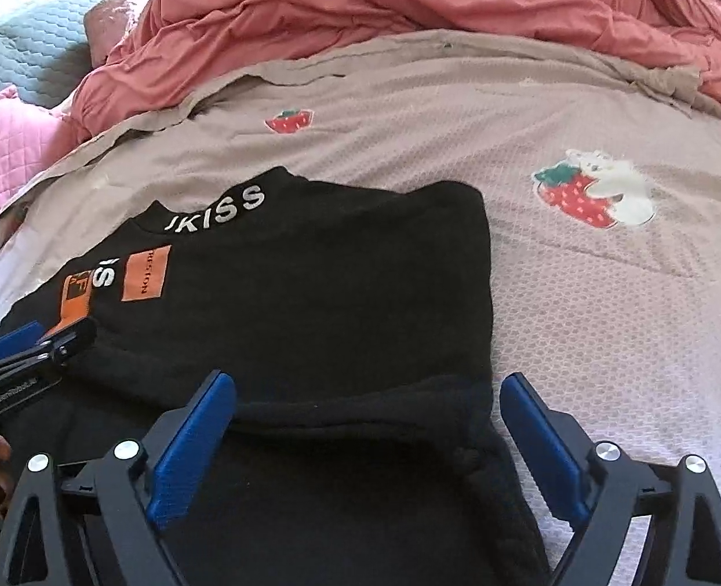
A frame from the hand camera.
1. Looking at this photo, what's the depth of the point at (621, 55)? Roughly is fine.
30 centimeters
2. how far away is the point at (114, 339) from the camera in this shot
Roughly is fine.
21 centimeters
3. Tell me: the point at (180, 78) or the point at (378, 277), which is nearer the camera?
the point at (378, 277)
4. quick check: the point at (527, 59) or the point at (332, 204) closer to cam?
the point at (332, 204)
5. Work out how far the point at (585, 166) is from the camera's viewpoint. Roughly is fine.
22 centimeters
